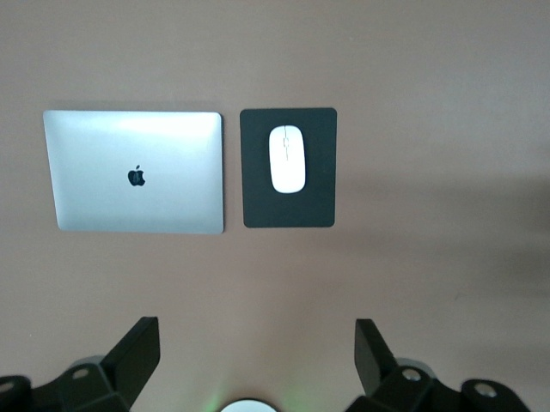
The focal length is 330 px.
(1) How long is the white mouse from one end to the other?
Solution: 11.1 centimetres
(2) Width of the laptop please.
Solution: 20.9 centimetres
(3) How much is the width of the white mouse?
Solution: 5.8 centimetres
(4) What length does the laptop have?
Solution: 30.2 centimetres
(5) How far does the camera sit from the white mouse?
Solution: 55.1 centimetres
